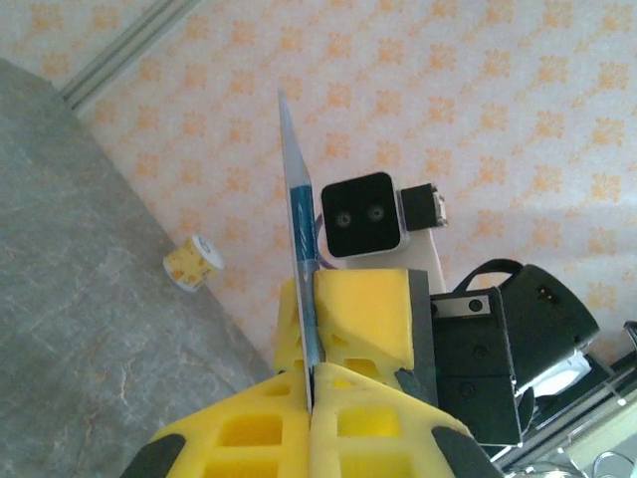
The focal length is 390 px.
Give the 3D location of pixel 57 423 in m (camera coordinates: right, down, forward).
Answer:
(-0.194, 0.139, 0.294)

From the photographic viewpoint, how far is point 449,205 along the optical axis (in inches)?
27.38

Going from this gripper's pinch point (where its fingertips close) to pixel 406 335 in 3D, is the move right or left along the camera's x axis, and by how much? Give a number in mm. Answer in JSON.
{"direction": "right", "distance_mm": 27}

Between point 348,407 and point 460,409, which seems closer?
point 348,407

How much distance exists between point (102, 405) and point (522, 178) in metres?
0.694

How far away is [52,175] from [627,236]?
35.41 inches

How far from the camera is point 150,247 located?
2.027ft

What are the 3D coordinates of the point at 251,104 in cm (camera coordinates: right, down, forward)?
(-11.8, -25.8, 74.2)

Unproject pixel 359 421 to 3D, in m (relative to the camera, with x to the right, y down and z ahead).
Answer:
(0.008, 0.033, 0.071)

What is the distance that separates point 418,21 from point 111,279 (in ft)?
2.172

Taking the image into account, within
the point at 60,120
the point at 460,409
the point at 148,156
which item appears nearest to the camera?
the point at 460,409

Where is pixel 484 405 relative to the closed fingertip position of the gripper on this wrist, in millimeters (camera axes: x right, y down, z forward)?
(64, 29, 56)

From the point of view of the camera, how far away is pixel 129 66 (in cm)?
76.7

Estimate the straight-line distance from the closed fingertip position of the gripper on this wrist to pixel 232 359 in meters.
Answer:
0.537

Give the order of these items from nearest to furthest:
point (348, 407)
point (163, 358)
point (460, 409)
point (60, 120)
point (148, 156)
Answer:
point (348, 407), point (460, 409), point (163, 358), point (60, 120), point (148, 156)

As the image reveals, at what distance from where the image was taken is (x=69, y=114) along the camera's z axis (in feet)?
2.308

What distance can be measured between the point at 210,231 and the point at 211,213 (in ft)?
0.113

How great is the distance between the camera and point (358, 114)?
2.350 ft

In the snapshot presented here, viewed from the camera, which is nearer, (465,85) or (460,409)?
(460,409)

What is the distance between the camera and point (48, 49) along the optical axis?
67.1 cm

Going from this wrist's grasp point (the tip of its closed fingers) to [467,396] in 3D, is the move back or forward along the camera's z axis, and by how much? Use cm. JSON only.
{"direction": "forward", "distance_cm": 6.0}

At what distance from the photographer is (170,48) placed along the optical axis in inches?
29.92

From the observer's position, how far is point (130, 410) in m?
0.362

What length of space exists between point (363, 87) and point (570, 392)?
567 mm

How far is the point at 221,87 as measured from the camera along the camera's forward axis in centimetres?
74.9

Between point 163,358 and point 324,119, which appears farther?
point 324,119

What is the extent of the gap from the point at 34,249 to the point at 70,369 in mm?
141
